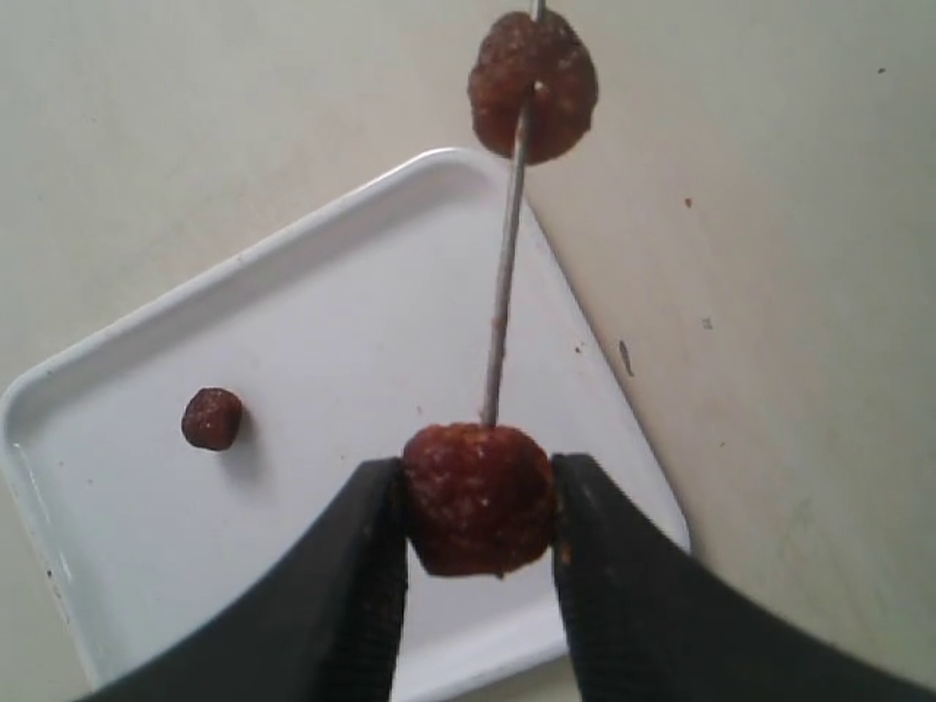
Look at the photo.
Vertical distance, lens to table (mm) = 282
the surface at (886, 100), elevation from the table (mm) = 0
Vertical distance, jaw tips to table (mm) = 165
